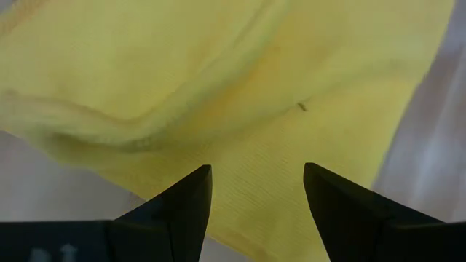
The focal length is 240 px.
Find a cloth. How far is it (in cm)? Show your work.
Location: (154, 87)
Opposite edges: (7, 130), (394, 130)
Size in the image = 394 − 7 = 387 px
Actual size ≈ 21.0 cm
Distance from the camera = focal length × actual size ÷ size in the image = 240 × 21.0 ÷ 387 = 13.0 cm
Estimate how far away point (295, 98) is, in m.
0.139
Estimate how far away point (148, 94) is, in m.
0.120
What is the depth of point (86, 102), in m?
0.112
